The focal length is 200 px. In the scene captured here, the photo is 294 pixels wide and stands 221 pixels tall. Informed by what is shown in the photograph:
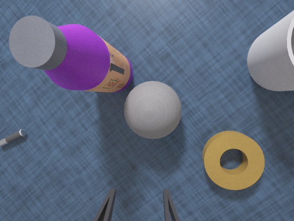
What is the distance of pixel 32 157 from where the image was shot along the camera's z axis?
30.2 cm

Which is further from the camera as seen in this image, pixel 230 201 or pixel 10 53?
pixel 10 53

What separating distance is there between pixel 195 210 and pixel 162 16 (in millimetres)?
257

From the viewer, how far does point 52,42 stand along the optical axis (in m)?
0.118

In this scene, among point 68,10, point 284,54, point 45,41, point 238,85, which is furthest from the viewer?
point 68,10

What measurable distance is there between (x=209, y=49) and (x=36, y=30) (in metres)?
0.200

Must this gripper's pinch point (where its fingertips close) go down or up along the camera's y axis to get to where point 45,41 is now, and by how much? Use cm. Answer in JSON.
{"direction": "up", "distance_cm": 8.6}

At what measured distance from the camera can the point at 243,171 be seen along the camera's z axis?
0.241 m

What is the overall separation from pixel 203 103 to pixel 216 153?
0.063 meters

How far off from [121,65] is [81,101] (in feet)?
0.331

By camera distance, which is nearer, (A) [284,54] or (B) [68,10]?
(A) [284,54]

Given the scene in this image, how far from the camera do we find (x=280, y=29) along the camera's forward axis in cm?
17.4

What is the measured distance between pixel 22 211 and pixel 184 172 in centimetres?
25.4

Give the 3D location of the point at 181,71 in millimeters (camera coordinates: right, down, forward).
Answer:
(44, -50, 262)

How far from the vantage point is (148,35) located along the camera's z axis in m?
0.265

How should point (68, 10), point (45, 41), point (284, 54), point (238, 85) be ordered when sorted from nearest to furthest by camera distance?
point (45, 41)
point (284, 54)
point (238, 85)
point (68, 10)

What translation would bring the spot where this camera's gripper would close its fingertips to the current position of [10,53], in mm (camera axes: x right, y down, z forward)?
(-194, -128, 179)

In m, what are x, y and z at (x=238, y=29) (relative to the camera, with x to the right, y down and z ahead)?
(0.112, -0.099, 0.249)

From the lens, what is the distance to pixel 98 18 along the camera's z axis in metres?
0.273

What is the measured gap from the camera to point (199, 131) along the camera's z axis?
0.264 meters

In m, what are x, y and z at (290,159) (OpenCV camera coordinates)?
(0.177, 0.061, 0.250)

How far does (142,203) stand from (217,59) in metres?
0.215

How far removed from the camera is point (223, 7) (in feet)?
0.819

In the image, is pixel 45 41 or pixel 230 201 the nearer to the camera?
pixel 45 41

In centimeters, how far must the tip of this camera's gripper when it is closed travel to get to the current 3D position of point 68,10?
26.6

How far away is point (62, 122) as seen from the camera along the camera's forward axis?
29.1 centimetres

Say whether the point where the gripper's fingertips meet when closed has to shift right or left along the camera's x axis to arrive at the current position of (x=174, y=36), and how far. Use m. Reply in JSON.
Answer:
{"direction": "right", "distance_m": 0.040}
